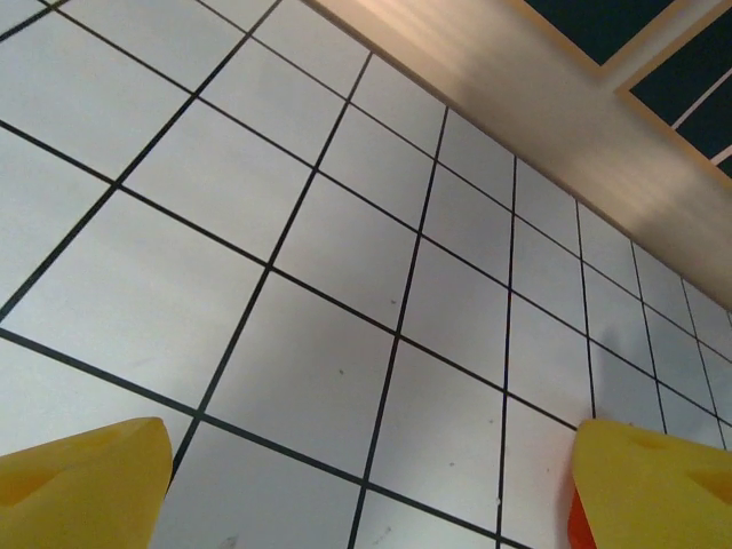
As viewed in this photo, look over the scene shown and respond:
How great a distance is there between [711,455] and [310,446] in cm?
20.4

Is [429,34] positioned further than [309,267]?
Yes

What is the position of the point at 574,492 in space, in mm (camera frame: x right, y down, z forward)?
(155, 158, 330)

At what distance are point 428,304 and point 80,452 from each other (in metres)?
0.284

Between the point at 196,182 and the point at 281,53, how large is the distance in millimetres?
174

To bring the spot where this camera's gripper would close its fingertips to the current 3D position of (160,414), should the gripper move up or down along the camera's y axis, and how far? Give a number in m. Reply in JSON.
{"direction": "down", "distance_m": 0.032}

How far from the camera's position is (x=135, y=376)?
0.220 meters

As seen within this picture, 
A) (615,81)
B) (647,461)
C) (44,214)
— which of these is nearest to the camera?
(647,461)

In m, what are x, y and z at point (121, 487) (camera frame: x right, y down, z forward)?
(-0.041, 0.036, 0.076)

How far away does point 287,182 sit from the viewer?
0.328m

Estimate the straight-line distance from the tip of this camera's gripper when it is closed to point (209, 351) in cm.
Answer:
17.2

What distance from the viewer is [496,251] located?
418 millimetres

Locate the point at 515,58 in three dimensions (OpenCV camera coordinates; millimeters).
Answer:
(160, -231, 476)

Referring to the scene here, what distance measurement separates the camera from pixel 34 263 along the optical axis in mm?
220

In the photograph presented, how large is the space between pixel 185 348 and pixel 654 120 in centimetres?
53.1

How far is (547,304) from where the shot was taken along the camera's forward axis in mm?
419

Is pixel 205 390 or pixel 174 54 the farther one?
pixel 174 54

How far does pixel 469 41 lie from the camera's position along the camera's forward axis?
472 mm

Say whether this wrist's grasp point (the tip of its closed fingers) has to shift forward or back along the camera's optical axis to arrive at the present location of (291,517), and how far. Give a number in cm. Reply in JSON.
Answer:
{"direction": "forward", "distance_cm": 13.2}

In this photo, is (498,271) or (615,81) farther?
(615,81)

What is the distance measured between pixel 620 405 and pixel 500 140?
32.1cm

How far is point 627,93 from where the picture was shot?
478 mm

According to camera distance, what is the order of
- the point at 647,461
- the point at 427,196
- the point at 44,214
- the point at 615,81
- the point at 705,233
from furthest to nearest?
the point at 705,233
the point at 615,81
the point at 427,196
the point at 44,214
the point at 647,461

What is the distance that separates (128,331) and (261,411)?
0.261 feet

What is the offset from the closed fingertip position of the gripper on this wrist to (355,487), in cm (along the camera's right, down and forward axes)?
(-0.6, 8.2, 15.6)

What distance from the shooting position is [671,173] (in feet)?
1.750

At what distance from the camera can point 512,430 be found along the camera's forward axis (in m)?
0.326
